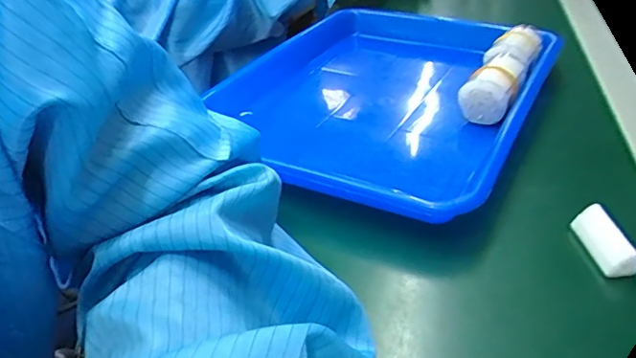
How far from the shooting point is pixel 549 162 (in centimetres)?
39.8

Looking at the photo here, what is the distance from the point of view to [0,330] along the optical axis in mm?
233

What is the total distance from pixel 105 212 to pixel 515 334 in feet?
0.687

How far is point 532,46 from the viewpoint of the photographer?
0.515 meters

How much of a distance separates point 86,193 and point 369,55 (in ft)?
1.574

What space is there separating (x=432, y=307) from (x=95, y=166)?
190 mm

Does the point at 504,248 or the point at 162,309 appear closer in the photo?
the point at 162,309

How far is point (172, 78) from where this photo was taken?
281 millimetres

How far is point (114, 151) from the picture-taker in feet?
0.733

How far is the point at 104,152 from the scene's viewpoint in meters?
0.221

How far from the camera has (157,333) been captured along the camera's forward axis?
0.194m

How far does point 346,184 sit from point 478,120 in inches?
6.43

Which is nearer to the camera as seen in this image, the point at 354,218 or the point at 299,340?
the point at 299,340

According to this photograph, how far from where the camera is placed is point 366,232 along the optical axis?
0.367m

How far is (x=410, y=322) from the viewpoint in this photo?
0.295 metres

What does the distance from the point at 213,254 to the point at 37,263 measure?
0.069 meters

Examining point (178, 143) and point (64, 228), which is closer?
point (64, 228)

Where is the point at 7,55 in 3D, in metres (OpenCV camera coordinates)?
(-0.098, -0.039, 0.176)

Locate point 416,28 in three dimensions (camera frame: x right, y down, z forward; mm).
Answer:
(109, -167, 616)

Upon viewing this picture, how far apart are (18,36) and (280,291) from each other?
0.141 metres

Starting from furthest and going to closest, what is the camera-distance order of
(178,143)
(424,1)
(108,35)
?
(424,1)
(178,143)
(108,35)

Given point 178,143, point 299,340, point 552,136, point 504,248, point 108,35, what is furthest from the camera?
point 552,136

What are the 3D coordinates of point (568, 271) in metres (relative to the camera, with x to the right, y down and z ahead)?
(0.148, 0.055, 0.330)
